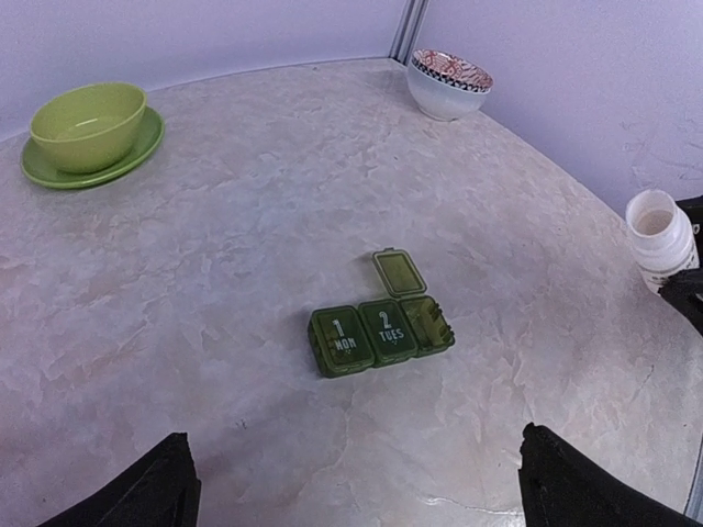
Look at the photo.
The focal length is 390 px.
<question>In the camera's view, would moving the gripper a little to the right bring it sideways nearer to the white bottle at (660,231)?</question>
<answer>yes</answer>
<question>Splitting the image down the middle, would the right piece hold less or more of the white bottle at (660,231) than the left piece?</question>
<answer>more</answer>
